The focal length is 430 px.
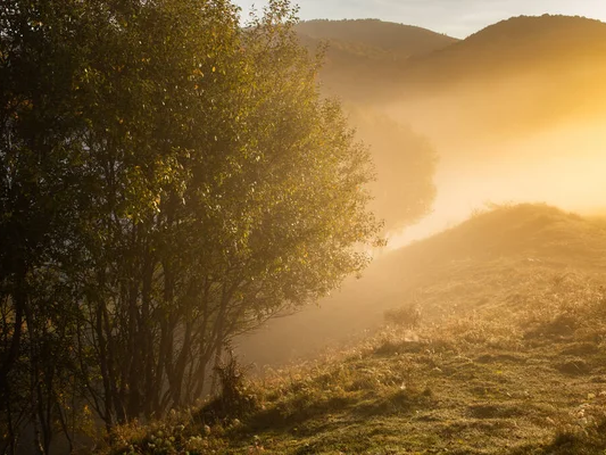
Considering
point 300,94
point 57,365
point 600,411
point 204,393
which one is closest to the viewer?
point 600,411

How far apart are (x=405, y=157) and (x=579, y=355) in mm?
55282

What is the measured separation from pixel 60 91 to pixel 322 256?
1141cm

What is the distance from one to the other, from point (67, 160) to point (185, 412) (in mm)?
7953

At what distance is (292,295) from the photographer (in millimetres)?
20254

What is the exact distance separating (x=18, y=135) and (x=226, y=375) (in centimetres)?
971

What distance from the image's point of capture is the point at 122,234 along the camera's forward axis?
13648mm

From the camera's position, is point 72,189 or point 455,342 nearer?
point 72,189

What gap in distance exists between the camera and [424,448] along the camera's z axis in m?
9.23

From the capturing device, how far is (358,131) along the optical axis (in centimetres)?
6501

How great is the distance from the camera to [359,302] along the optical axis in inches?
1859

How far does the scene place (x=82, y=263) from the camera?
11892 mm

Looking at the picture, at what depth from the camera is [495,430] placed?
9823 millimetres

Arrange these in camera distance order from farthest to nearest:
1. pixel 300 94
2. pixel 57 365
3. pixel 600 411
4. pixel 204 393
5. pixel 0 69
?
pixel 204 393 > pixel 300 94 > pixel 57 365 > pixel 0 69 > pixel 600 411

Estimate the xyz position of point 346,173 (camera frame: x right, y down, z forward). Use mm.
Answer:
(3050, -3809, 30464)

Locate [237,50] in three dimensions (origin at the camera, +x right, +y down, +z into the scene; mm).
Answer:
(-2375, -6373, 15602)

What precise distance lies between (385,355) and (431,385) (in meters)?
4.60

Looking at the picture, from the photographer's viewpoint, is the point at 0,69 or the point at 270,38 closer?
the point at 0,69

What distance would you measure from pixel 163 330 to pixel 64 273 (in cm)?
413

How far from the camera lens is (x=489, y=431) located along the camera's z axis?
32.1ft

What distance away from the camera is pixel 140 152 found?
12.2 meters

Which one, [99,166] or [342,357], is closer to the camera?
[99,166]

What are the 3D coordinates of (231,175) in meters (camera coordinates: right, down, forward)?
(-2.30, -1.67, 13.94)
